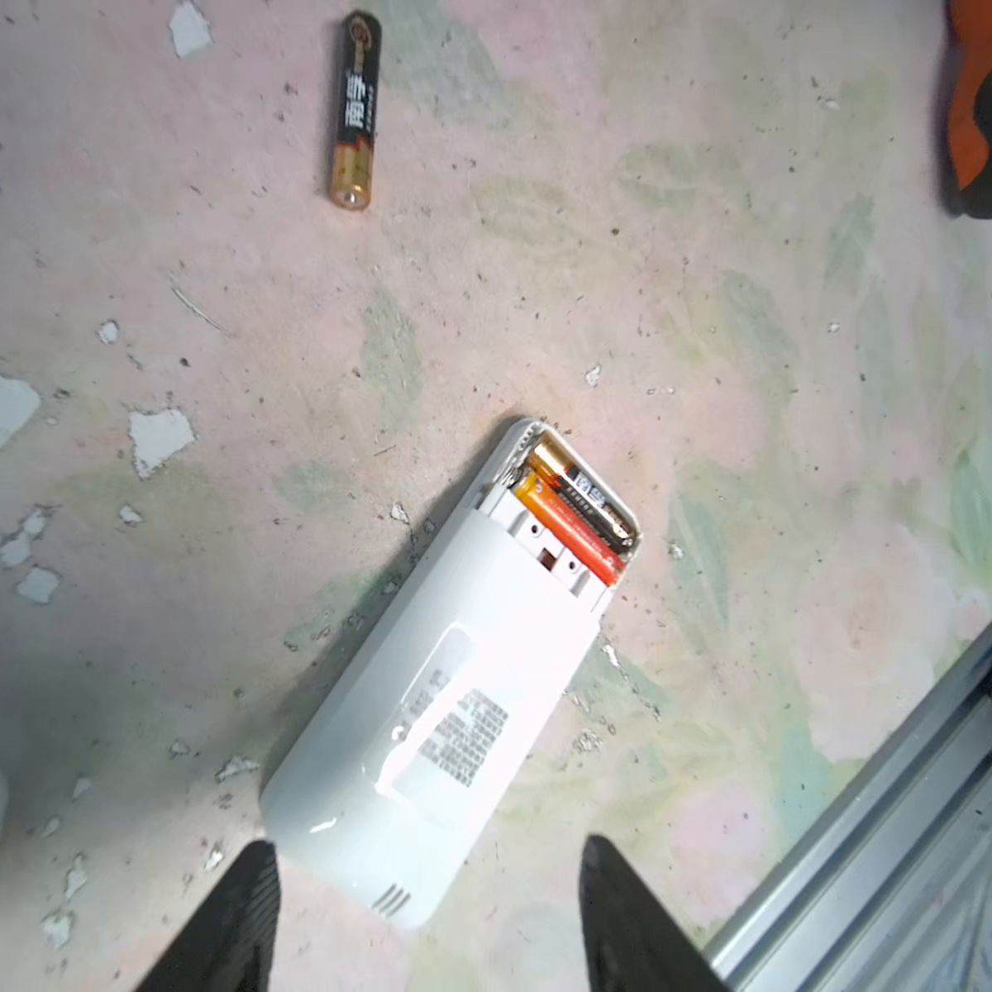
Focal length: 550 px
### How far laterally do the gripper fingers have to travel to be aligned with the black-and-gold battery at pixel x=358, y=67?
Left 1.4 centimeters

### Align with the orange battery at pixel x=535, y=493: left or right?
Right

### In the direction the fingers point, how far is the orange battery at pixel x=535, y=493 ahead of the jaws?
8.5 centimeters

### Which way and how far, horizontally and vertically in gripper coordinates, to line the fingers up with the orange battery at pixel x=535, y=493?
Right 3.4 centimeters, up 2.8 centimeters

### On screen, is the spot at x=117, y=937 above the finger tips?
No

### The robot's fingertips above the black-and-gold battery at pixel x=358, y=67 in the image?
No

